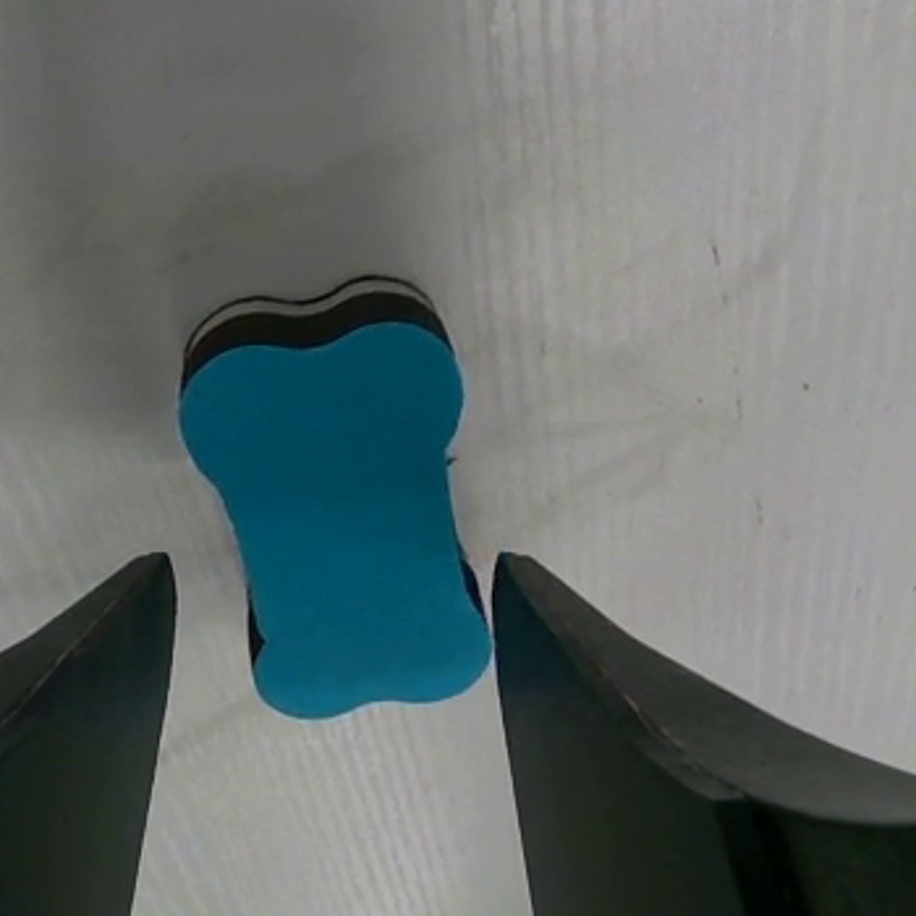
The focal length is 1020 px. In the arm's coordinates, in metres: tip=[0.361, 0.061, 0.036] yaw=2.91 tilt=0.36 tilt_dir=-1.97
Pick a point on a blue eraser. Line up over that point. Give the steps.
Blue eraser: at (320, 409)
Where the gripper would land: (325, 551)
Error right in the picture ≈ 0.000 m
Error up in the picture ≈ 0.024 m
Picture right, in the arm's axes = (cos(yaw), sin(yaw)) = (cos(2.91), sin(2.91)) = (-0.973, 0.230)
Picture up, in the arm's axes = (-sin(yaw), cos(yaw)) = (-0.230, -0.973)
Move = error right * picture right + error up * picture up = 0.000 * (-0.973, 0.230) + 0.024 * (-0.230, -0.973) = (-0.006, -0.023) m
Target = tip + move = (0.361, 0.061) + (-0.006, -0.023) = (0.355, 0.038) m
Length of the move = sqrt((-0.006)^2 + (-0.023)^2) = 0.024 m
Lined up before the move (within 0.02 m)? 0.024 >= 0.02, so no
